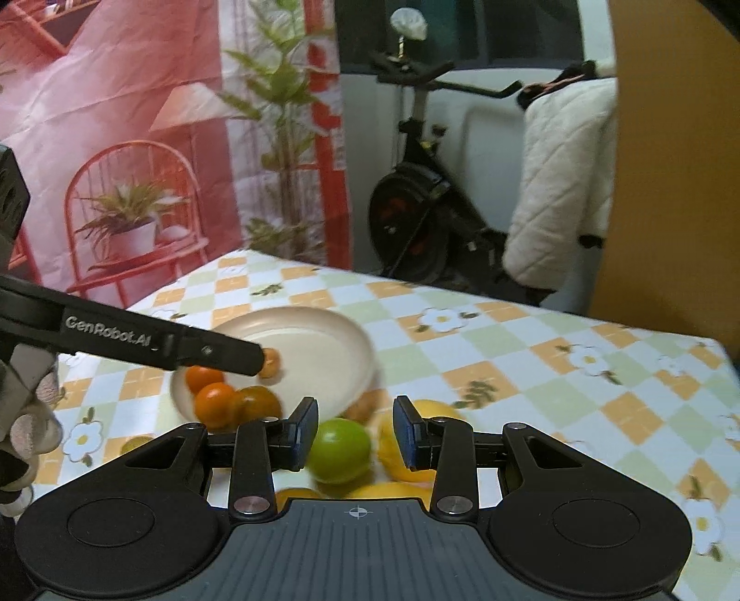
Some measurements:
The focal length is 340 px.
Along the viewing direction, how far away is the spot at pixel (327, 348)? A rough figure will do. 35 centimetres
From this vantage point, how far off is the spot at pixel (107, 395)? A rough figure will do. 31 centimetres
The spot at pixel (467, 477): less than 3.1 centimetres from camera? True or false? False
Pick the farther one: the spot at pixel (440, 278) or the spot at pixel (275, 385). The spot at pixel (440, 278)
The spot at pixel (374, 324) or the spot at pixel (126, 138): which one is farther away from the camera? The spot at pixel (126, 138)
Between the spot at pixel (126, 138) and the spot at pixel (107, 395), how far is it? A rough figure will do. 76 centimetres
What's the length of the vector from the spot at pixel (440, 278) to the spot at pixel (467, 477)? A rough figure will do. 130 centimetres
